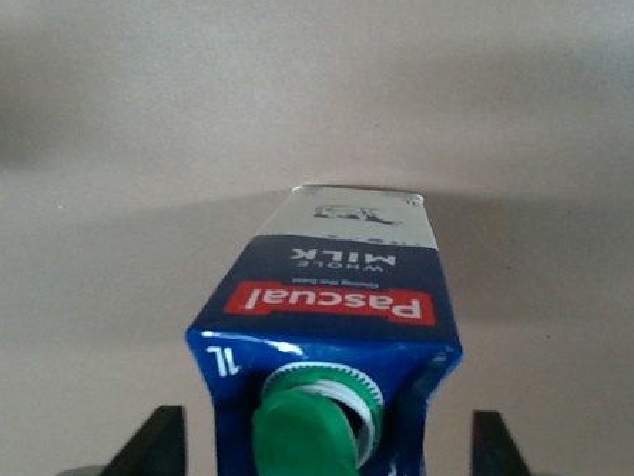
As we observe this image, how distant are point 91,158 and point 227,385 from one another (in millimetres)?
230

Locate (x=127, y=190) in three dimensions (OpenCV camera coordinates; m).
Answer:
(-0.108, -0.027, 0.327)

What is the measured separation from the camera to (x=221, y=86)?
0.30 m

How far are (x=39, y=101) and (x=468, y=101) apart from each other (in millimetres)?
237

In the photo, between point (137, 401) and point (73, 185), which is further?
point (137, 401)

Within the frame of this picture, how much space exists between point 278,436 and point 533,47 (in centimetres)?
24.6

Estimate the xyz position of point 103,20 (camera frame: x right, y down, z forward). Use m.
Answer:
(-0.113, -0.116, 0.303)

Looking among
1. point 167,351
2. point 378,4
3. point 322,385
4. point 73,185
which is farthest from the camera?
point 167,351

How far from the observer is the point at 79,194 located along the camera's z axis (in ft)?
1.09

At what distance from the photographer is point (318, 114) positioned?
30.3cm

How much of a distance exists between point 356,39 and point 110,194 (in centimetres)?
16.6

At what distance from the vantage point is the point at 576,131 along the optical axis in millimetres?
289

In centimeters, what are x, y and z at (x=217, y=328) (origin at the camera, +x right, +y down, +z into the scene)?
(-2.4, 2.2, 13.5)

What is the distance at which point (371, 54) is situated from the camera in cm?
29.1

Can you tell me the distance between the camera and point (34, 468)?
1.278ft

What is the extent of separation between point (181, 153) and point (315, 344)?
21.5cm

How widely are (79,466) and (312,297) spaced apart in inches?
12.35

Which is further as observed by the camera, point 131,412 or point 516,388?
point 131,412

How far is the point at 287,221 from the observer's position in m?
0.23

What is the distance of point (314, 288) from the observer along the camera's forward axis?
6.26 inches

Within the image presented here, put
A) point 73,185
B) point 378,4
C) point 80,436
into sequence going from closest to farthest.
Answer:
point 378,4 < point 73,185 < point 80,436

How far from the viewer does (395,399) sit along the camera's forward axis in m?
0.13

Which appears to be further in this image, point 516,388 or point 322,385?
point 516,388
